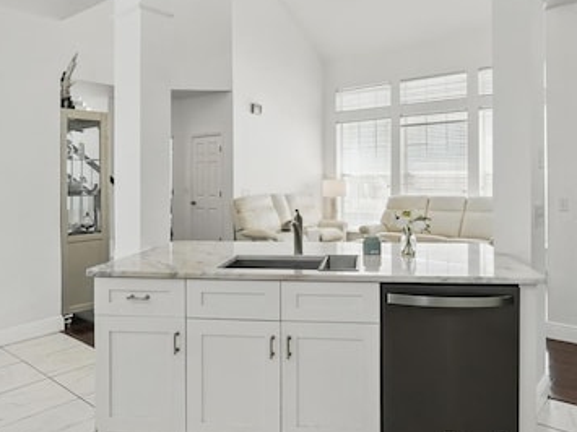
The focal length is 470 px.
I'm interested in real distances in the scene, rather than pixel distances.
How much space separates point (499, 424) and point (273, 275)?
117 centimetres

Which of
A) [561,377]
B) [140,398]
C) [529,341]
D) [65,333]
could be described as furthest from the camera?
[65,333]

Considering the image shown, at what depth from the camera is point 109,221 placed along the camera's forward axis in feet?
16.8

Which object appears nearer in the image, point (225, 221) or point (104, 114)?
point (104, 114)

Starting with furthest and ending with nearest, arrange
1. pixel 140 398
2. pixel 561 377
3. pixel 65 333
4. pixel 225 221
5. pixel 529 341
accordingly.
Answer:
pixel 225 221, pixel 65 333, pixel 561 377, pixel 140 398, pixel 529 341

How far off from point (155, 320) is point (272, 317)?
1.83 ft

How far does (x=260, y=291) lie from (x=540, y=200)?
1630 millimetres

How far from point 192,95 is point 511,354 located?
6693 mm

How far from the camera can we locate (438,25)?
6.84m

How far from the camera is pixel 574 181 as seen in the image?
360 cm

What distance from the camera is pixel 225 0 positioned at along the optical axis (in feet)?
23.0

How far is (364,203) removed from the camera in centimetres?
818

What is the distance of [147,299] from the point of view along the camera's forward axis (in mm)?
2297

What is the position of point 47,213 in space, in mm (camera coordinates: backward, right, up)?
(-4275, -2044, 31)

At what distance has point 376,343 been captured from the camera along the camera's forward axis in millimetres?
2081

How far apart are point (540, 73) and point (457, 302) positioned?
1445mm

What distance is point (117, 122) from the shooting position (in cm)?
294

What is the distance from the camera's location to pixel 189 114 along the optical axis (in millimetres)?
7854

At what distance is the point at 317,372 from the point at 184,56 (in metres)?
6.30

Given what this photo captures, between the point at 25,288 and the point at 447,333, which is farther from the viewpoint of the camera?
the point at 25,288

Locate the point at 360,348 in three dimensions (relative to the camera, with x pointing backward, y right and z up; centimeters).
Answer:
(-210, 32, -58)

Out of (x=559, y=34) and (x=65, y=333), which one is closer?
(x=559, y=34)

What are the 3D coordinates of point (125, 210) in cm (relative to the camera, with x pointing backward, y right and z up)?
(-292, -95, 4)
